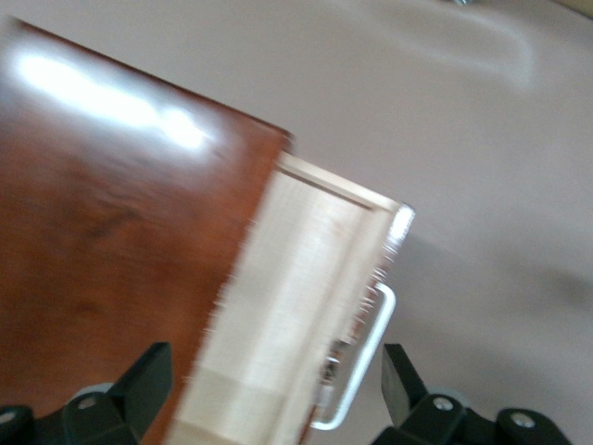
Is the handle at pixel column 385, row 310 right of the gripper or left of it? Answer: Right
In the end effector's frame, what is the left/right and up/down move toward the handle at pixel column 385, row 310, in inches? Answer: Right 3.9 inches and down 1.7 inches
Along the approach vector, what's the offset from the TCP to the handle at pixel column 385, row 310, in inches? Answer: 8.1 inches
